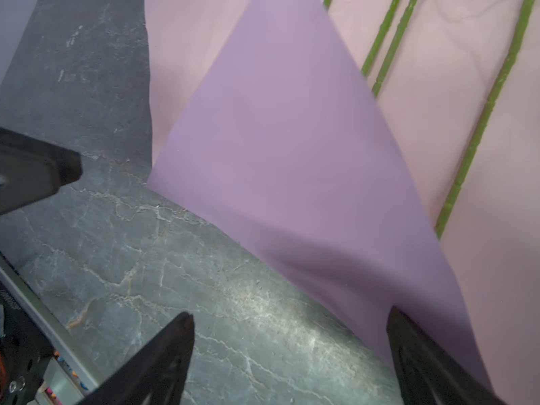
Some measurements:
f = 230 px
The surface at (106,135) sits 0.273 m from the camera.
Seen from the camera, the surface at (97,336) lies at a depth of 0.232 m.
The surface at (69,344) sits 0.247 m from the camera.
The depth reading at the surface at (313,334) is 0.150 m.
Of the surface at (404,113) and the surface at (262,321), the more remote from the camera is the surface at (262,321).
